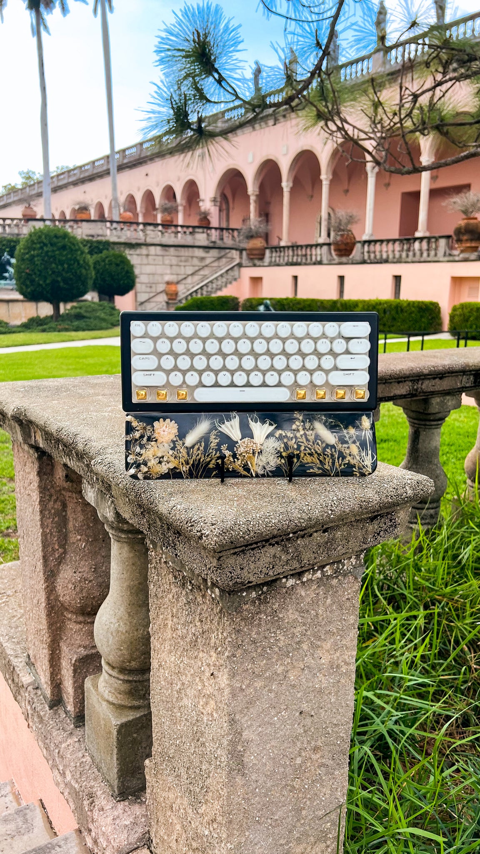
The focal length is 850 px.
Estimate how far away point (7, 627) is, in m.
1.64
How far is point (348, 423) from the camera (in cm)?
102.5
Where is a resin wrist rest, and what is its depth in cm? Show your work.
Position in the image: (250, 446)
Edges: (126, 446), (375, 444)
Span in the image = √((375 - 126)² + (446 - 444)²) = 249 px
Actual span ≈ 29.9 cm
Distance = focal length · actual span / span in the image = 850 · 29.9 / 249 = 102.1 cm
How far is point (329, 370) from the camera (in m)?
1.02
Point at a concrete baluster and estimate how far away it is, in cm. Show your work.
Position in the image: (426, 450)
Edges: (424, 527), (428, 397)
Span in the image = √((428 - 424)² + (527 - 397)²) = 130 px
Actual span ≈ 32.0 cm
Distance = focal length · actual span / span in the image = 850 · 32.0 / 130 = 209.2 cm
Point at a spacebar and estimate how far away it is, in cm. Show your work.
Position in the image: (242, 395)
Edges: (193, 395), (289, 395)
Span in the image = 289 - 193 = 96 px
Actual span ≈ 11.6 cm
Distance = focal length · actual span / span in the image = 850 · 11.6 / 96 = 102.7 cm
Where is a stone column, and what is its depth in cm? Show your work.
Position in the image: (122, 663)
Edges: (107, 501), (120, 798)
Span in the image = √((120 - 107)² + (798 - 501)²) = 297 px
Actual span ≈ 42.6 cm
Distance = focal length · actual span / span in the image = 850 · 42.6 / 297 = 121.9 cm
